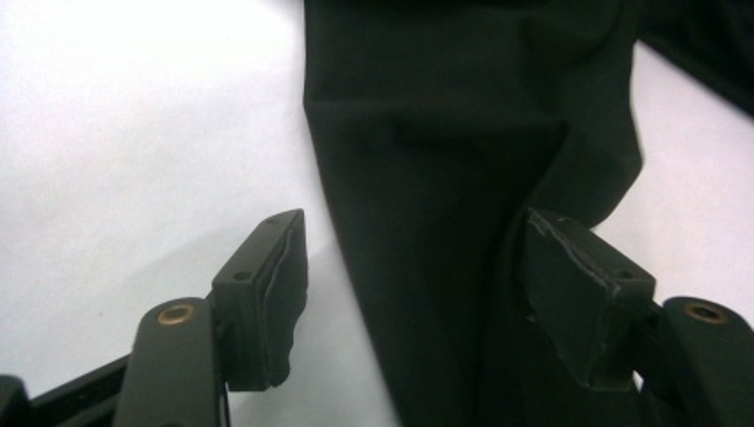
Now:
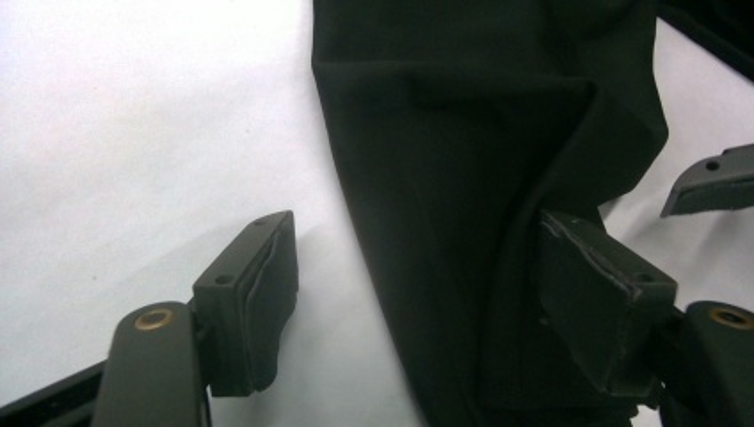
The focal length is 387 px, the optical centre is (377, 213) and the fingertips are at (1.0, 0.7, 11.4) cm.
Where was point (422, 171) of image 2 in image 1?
[408, 202]
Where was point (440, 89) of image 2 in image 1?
[424, 125]
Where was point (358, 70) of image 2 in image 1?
[346, 110]
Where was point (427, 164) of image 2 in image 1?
[413, 196]
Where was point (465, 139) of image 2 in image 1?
[449, 172]
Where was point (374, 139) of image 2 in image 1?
[362, 172]
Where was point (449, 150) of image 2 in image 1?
[433, 182]
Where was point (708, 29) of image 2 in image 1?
[686, 55]
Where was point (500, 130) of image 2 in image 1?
[482, 164]
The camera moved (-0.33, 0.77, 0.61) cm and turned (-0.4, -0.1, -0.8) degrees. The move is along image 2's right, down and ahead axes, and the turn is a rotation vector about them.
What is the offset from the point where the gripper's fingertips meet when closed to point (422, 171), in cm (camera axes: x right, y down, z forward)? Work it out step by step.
In image 1: (408, 202)
Lens distortion: small
Corrected for the turn = (408, 202) rotated by (0.4, 0.1, 0.8) degrees = (409, 200)
Disparity in y = 200 - 171 = 29 px
Pixels from centre = 200 - 213 = -13 px
Depth = (focal length * move down - pixels from centre * move ahead) / disparity = (387 * 0.77 - (-13) * 0.61) / 29 = (297.99 - (-7.93)) / 29 = 305.92 / 29 = 10.5 cm
Right of the camera = (x - centre x) * depth / focal length = (422 - 377) * 10.5 / 387 = 1.2 cm
Down from the camera = (y - centre y) * depth / focal length = (171 - 213) * 10.5 / 387 = -1.1 cm
Offset = (right, down, depth) - fingertips = (1.2, -1.1, 10.5) - (1.0, 0.7, 11.4) = (0.2, -1.8, -0.9) cm
Between the fingers? no
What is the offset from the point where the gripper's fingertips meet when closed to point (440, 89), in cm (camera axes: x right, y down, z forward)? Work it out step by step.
In image 1: (424, 125)
Lens distortion: small
Corrected for the turn = (424, 125) rotated by (0.4, 0.1, 0.8) degrees = (426, 123)
Disparity in y = 123 - 89 = 34 px
Pixels from centre = 123 - 213 = -90 px
Depth = (focal length * move down - pixels from centre * move ahead) / disparity = (387 * 0.77 - (-90) * 0.61) / 34 = (297.99 - (-54.9)) / 34 = 352.89 / 34 = 10.4 cm
Right of the camera = (x - centre x) * depth / focal length = (440 - 377) * 10.4 / 387 = 1.7 cm
Down from the camera = (y - centre y) * depth / focal length = (89 - 213) * 10.4 / 387 = -3.3 cm
Offset = (right, down, depth) - fingertips = (1.7, -3.3, 10.4) - (1.0, 0.7, 11.4) = (0.7, -4.0, -1.0) cm
Between the fingers? no
